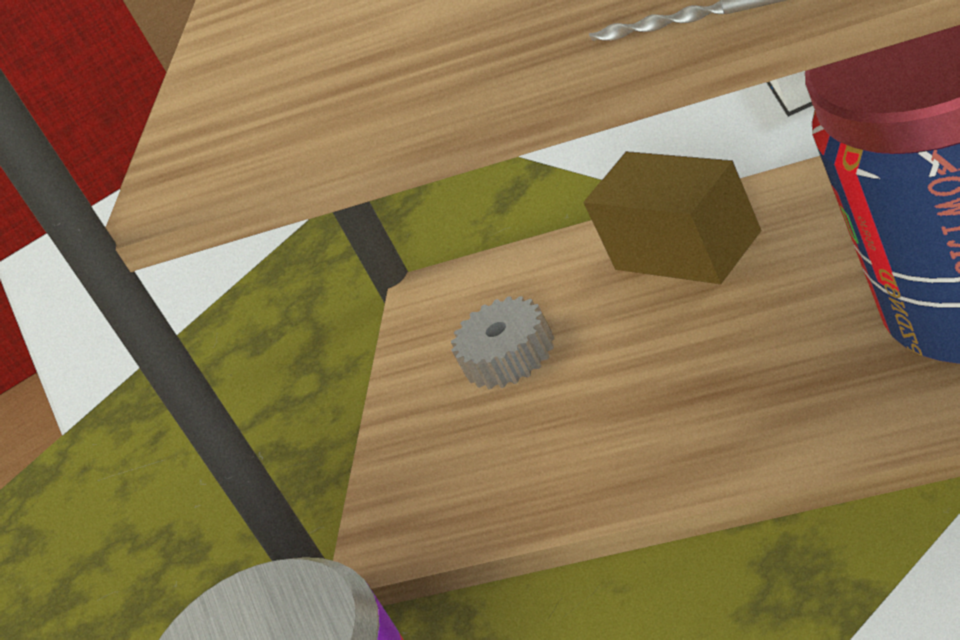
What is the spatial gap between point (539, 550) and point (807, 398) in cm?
10.0

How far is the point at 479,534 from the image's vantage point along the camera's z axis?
2.092 feet

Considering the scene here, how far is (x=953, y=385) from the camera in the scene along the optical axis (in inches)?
23.63

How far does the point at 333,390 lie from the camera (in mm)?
750

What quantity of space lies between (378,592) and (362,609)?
18.1 cm

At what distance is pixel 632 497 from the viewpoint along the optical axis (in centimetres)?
62.1

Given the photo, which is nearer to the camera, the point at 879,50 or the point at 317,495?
the point at 879,50

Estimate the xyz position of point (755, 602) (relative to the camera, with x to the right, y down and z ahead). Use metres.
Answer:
(0.083, 0.085, 0.578)

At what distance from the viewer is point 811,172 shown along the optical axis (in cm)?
71.5

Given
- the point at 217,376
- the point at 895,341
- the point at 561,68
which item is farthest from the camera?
the point at 217,376

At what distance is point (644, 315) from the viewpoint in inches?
27.20

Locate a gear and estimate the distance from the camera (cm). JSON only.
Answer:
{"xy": [502, 342], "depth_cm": 69.1}

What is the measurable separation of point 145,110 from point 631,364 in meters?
2.058

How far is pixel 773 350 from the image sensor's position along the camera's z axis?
0.648 meters

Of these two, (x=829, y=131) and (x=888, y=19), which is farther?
(x=829, y=131)

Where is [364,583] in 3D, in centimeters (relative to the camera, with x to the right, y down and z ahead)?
(-2.8, 6.4, 47.1)

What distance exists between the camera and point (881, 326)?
2.082 feet

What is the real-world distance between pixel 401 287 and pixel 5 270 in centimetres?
26.3
